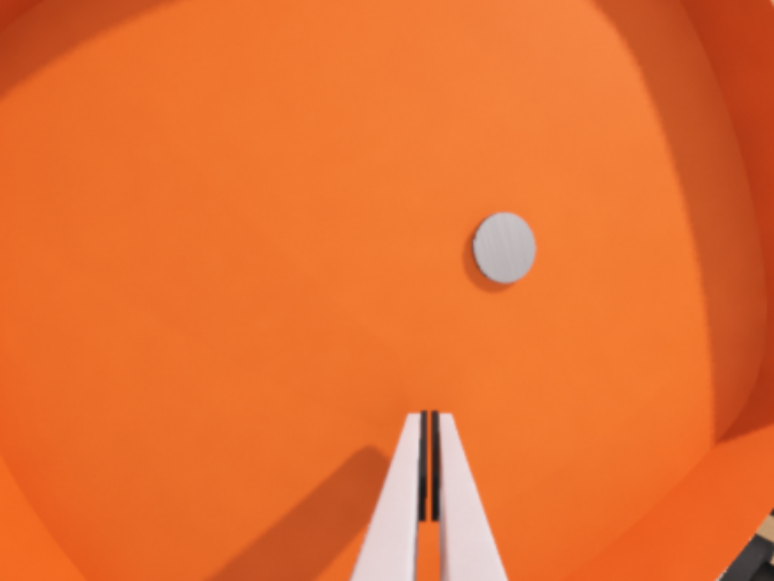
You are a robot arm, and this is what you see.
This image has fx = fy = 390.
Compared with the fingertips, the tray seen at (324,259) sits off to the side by 2.4 cm left.
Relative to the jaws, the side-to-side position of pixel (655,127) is 8.3 cm right.
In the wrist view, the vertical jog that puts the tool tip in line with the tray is 4.0 cm up.
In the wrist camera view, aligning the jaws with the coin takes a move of 1.9 cm right and 4.1 cm up.
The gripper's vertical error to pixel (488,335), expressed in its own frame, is 1.9 cm up.
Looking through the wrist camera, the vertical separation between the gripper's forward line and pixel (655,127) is 8.3 cm up.
